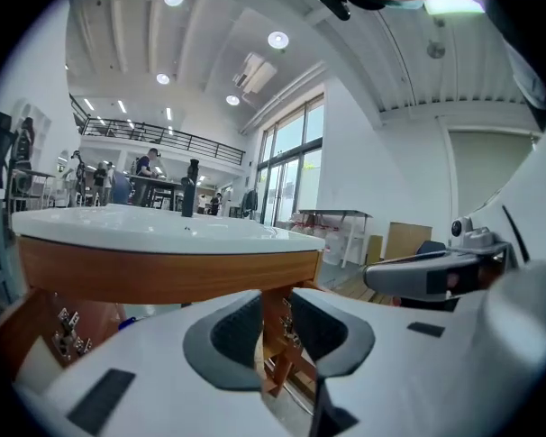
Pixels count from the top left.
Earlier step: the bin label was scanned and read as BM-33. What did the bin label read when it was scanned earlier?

The bin label read BM-33.

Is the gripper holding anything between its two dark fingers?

No, the gripper's fingers are open and empty.

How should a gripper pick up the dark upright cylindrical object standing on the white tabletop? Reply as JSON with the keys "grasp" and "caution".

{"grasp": "close the jaws around its sides and keep it upright", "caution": "approach slowly so it does not tip over"}

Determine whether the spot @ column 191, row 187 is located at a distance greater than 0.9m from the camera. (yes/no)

no

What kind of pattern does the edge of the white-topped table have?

The edge has a brown wood-grain look.

